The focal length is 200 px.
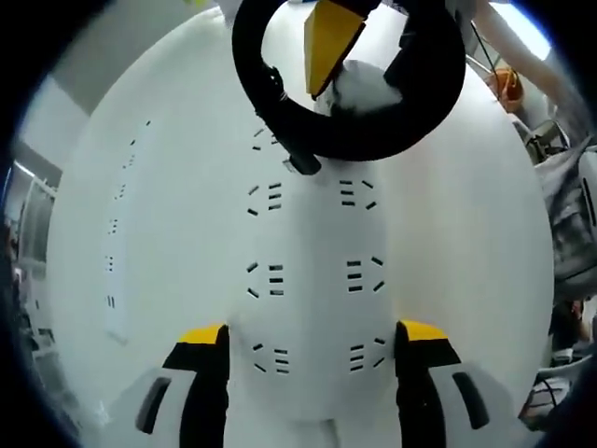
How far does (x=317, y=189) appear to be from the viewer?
0.130 m

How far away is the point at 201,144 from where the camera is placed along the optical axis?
0.157 meters

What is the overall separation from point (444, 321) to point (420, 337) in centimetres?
7.3

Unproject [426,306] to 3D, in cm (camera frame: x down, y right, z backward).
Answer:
(5.4, 9.1, -12.3)

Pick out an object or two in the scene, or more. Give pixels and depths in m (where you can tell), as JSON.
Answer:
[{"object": "black coiled cable", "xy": [373, 140]}, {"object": "grey bag", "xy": [569, 224]}, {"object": "white charger", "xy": [361, 85]}, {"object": "long white power strip", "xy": [313, 280], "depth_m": 0.117}, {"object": "white desk", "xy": [466, 242], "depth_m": 0.131}]

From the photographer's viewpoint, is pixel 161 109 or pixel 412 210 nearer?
pixel 412 210

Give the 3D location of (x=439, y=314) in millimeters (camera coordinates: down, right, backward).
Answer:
(62, 105, -121)

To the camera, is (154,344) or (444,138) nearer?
(154,344)

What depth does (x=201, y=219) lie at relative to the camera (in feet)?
0.463

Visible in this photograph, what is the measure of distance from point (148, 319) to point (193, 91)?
0.924 feet

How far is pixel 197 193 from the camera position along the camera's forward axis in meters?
0.146

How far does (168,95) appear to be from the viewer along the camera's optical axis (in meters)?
0.186

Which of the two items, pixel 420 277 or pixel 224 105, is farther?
pixel 224 105

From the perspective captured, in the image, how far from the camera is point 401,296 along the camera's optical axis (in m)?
0.126

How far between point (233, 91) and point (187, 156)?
0.097 meters

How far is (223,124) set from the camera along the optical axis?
16.1 centimetres

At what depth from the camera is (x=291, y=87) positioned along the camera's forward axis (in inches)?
6.62

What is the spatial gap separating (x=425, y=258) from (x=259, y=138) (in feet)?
0.544
